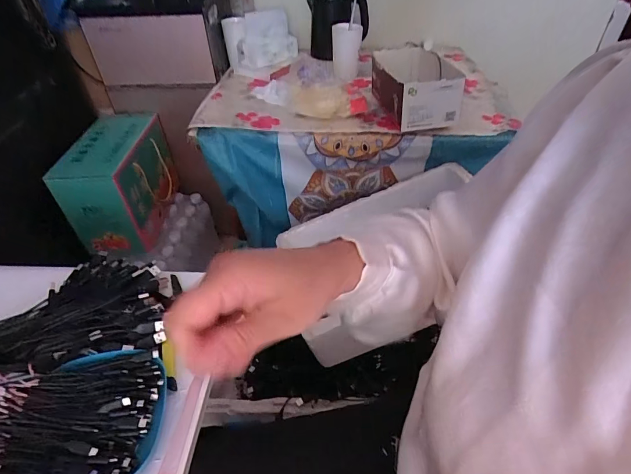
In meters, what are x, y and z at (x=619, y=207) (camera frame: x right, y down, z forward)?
(0.152, -0.015, 0.191)

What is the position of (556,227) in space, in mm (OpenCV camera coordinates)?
(137, -5, 216)

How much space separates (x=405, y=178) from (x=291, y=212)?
0.288 m

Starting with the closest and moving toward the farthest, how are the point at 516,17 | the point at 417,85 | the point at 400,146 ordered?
the point at 417,85 → the point at 400,146 → the point at 516,17

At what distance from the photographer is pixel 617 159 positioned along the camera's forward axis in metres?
0.196

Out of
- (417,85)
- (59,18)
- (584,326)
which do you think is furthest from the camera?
(59,18)

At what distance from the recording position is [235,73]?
1059mm

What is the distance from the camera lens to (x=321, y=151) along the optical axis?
0.800 metres

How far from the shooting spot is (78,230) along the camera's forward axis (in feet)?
3.034

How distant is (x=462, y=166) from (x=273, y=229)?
0.475m

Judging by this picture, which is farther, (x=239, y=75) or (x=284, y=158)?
(x=239, y=75)

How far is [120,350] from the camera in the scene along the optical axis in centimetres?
41.7

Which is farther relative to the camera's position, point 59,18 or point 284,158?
point 59,18

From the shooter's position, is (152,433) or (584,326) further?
(152,433)

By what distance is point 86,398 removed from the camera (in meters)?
0.378

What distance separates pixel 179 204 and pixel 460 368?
98.8cm

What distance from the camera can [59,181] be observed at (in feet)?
2.715

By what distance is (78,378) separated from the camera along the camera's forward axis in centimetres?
39.2

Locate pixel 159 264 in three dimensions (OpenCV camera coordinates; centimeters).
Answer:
(-40.4, 7.2, 98.2)

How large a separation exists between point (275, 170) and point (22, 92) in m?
0.580

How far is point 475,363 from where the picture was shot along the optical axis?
252 millimetres

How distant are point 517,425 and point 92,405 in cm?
37.5

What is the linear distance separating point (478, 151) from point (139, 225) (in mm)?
810
